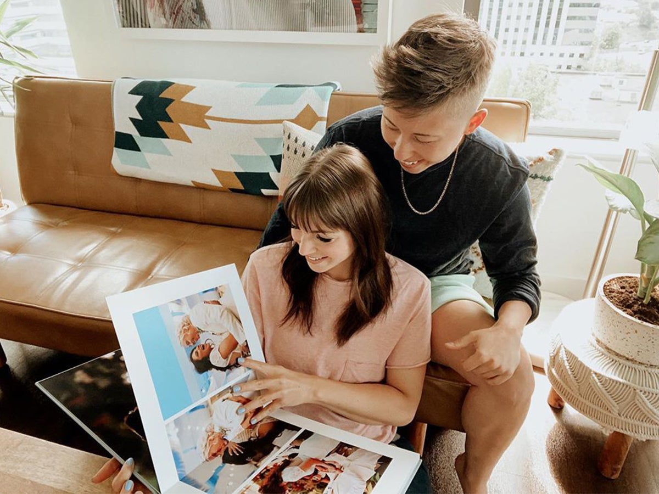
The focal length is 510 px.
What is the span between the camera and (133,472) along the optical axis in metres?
0.77

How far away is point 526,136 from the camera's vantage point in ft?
4.90

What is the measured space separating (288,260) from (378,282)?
0.18 metres

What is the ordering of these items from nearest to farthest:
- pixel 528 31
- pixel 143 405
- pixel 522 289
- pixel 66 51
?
pixel 143 405 → pixel 522 289 → pixel 528 31 → pixel 66 51

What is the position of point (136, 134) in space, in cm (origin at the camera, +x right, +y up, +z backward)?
(-68, 39, -179)

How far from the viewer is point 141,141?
5.84 ft

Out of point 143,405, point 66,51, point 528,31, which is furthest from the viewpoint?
point 66,51

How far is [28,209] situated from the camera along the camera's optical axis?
1.93m

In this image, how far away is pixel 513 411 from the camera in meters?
1.04

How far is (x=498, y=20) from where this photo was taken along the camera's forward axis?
1896 mm

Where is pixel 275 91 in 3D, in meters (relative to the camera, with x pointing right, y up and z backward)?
(-0.18, 0.51, -1.66)

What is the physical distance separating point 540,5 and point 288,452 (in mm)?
1771

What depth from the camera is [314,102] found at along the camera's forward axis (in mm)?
1604

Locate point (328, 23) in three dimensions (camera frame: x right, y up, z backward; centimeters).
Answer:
(0, 80, -183)

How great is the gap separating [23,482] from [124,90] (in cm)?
137

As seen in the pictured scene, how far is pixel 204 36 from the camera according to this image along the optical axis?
6.51ft

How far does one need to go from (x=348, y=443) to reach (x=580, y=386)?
2.52ft

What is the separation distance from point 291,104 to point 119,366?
0.98 meters

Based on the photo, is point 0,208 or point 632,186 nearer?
point 632,186

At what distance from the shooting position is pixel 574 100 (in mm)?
1955

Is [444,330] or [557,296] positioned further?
[557,296]

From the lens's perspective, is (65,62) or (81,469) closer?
(81,469)

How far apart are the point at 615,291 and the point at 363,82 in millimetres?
1123
